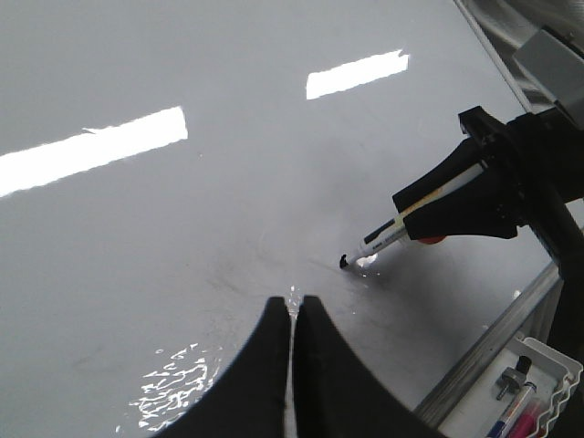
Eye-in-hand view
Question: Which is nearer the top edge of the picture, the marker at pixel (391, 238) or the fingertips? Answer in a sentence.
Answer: The marker at pixel (391, 238) is closer to the top edge than the fingertips.

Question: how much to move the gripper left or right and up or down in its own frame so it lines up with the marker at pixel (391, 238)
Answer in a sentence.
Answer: The alignment correction needed for the marker at pixel (391, 238) in the gripper frame is 3.2 inches to the right and 3.1 inches down.

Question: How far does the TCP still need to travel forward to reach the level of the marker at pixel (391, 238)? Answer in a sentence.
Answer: Along the gripper's pointing direction, the marker at pixel (391, 238) lies ahead of the fingertips by 8.7 inches.

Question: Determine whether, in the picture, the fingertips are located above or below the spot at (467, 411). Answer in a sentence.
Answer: In the picture, the fingertips are above the spot at (467, 411).

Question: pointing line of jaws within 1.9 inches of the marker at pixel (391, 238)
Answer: No

